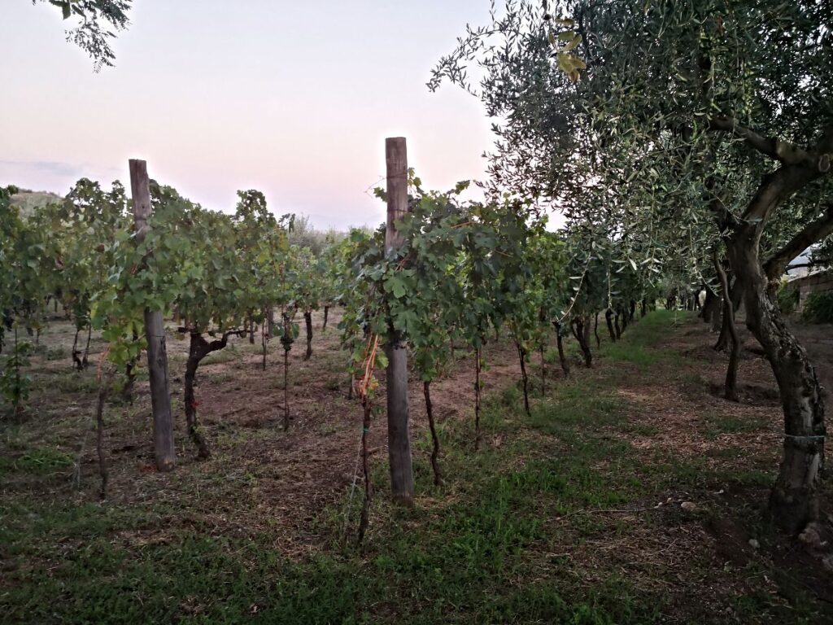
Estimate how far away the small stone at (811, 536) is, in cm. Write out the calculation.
Edge pixels: (812, 522), (812, 548)
Actual size: about 19.8 cm
Size in the image = 548 - 522 = 26 px
Focal length: about 540 px
Depth = focal length * actual size / size in the image = 540 * 19.8 / 26 = 411.2 cm
